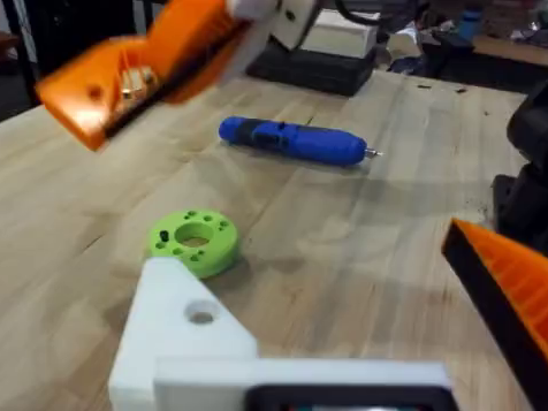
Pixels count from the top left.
From the viewpoint of this photo, point (8,221) is 436 millimetres away.
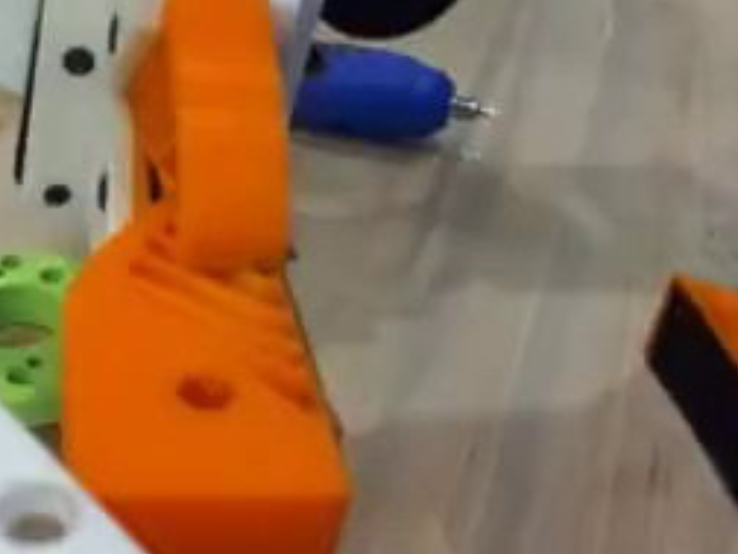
From the viewpoint of this photo, point (689,194) is 578 millimetres away.
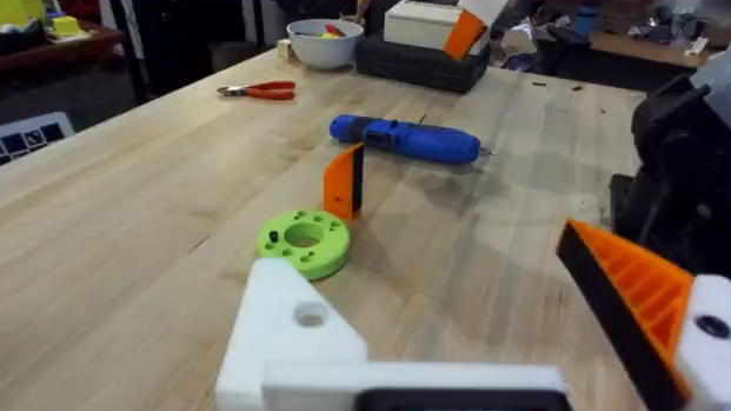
From the viewpoint of this photo, point (40,32) is 1286 millimetres away.
